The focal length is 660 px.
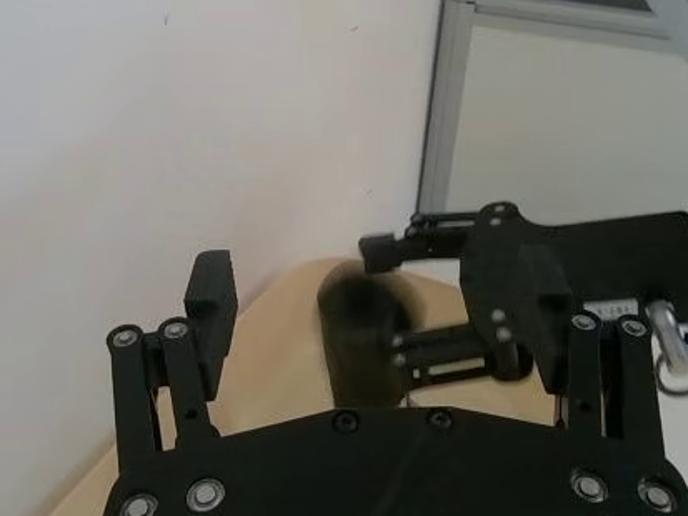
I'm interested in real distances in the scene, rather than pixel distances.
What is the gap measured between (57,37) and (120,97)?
0.151 ft

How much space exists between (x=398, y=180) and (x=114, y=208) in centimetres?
47.9

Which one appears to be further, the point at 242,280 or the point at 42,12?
the point at 242,280

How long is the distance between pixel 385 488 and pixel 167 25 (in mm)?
251

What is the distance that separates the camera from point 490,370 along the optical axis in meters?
0.259

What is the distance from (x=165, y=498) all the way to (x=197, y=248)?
0.953ft

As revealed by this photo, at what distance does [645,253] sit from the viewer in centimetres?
25.4

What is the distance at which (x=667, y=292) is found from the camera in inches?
9.75

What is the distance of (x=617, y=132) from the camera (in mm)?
680

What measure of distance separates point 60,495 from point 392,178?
0.477 m

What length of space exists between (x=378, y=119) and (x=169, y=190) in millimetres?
311

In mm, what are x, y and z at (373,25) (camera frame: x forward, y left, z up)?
(524, -25, 190)

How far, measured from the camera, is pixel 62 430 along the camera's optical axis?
0.326m

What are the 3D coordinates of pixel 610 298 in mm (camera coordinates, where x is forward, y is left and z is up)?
(250, -102, -16)

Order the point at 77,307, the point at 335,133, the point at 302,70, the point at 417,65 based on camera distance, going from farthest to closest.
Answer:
the point at 417,65 > the point at 335,133 > the point at 302,70 > the point at 77,307

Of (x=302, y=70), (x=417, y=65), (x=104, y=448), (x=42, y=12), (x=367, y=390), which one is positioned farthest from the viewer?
(x=417, y=65)

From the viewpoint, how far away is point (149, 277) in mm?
351

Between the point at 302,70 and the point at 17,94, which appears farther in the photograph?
the point at 302,70

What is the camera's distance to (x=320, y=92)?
18.47 inches

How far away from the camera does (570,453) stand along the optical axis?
10.8 cm

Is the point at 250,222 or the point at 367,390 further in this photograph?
the point at 250,222

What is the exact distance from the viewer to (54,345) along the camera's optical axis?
0.987ft

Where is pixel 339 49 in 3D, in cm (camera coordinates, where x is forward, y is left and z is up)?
(47.4, 0.4, 15.4)
